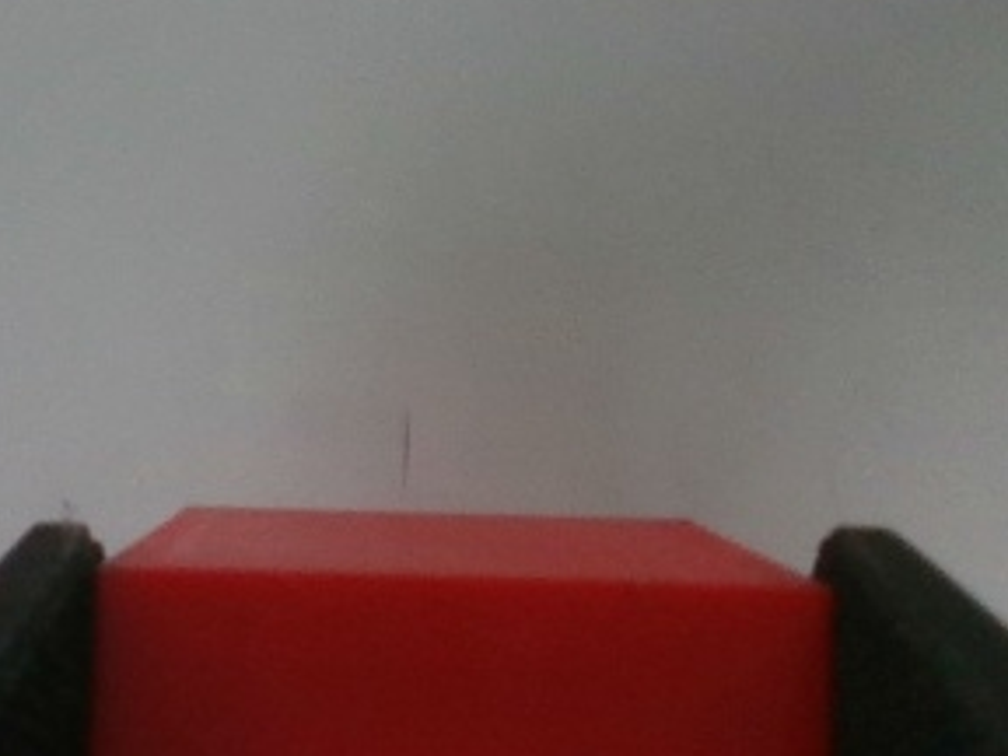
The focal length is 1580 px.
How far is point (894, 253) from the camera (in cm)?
18.6
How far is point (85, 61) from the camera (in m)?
0.18
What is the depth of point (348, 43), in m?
0.18
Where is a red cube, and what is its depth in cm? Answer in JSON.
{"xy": [414, 694], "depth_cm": 10.5}
